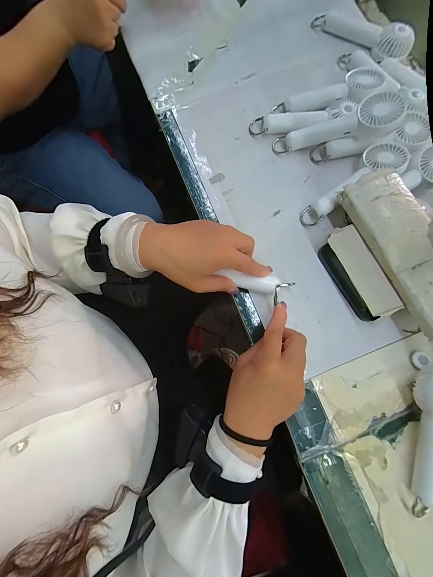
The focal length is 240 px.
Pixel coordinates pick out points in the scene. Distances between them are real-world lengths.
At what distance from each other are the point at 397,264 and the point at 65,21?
563 mm

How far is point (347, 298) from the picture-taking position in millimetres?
325

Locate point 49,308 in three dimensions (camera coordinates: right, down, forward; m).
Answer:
(-0.140, 0.017, 0.202)

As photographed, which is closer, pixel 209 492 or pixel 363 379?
pixel 209 492

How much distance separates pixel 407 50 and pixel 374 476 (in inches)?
24.84

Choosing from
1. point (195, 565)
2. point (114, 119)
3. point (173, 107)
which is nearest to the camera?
point (195, 565)

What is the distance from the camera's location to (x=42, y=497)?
165 mm

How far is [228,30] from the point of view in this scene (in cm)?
42.3

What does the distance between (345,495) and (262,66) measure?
629 millimetres

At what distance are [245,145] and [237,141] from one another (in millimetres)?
14

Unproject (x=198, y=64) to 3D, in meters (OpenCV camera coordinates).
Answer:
(-0.031, -0.378, 0.408)

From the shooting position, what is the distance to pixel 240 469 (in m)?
0.241

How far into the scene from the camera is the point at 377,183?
0.302 m

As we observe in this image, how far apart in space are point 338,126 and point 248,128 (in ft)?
0.432

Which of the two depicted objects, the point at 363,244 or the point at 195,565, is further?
the point at 363,244

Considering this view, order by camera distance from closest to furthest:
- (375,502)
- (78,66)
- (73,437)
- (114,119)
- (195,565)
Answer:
1. (73,437)
2. (195,565)
3. (375,502)
4. (78,66)
5. (114,119)

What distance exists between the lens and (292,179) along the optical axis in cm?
36.4

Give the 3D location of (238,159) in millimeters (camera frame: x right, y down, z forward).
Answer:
(34, -198, 370)

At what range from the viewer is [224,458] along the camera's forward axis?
0.243m

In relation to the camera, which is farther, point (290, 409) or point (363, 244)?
point (363, 244)

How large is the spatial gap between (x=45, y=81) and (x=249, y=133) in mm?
343

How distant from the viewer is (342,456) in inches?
11.29

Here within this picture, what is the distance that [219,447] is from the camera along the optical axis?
249 mm
